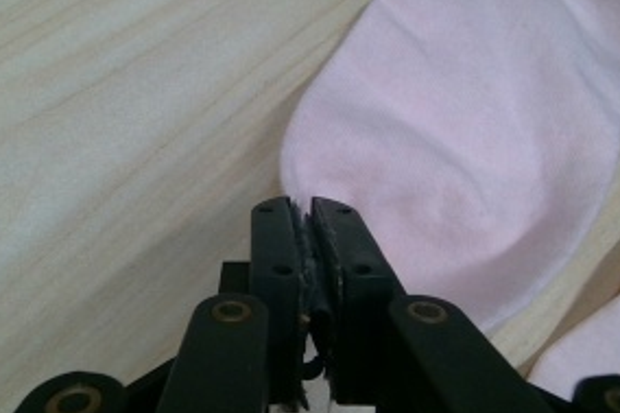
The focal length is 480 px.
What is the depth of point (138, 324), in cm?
11.4
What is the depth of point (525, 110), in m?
0.129
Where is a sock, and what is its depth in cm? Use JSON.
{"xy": [455, 132], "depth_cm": 12.1}
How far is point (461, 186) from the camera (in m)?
0.112
